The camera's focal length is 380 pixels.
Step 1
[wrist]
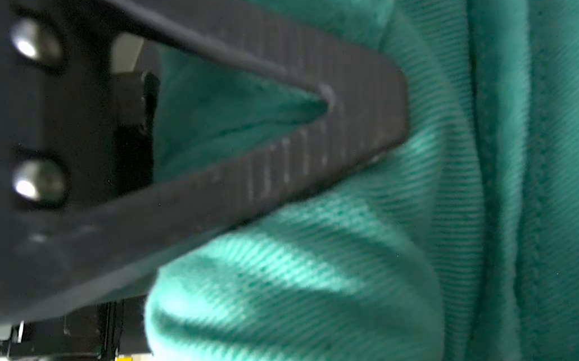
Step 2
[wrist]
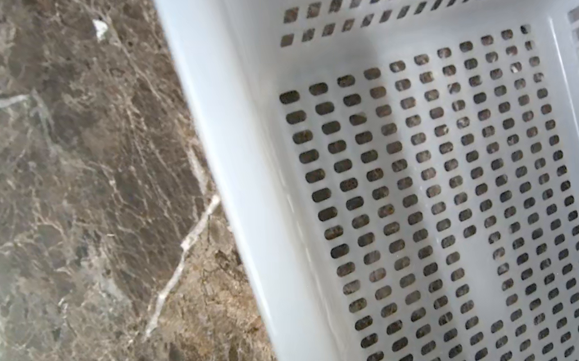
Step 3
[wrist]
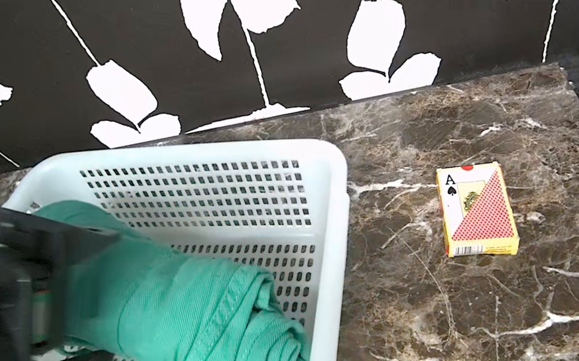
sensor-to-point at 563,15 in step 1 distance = 8 cm
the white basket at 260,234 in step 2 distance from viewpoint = 8 cm
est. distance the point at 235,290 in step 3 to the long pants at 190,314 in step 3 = 3 cm
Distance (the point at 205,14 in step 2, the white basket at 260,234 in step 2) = 4 cm
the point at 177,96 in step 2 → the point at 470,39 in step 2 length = 16 cm
